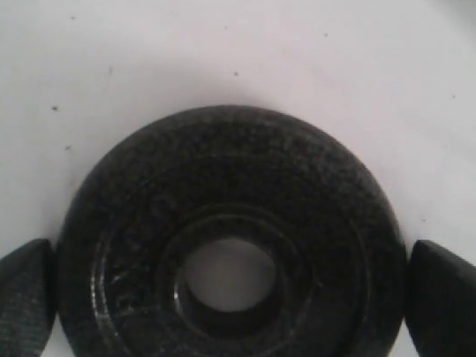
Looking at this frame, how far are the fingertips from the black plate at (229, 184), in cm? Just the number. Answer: 3.1
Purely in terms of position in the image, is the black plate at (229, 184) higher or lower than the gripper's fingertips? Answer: higher
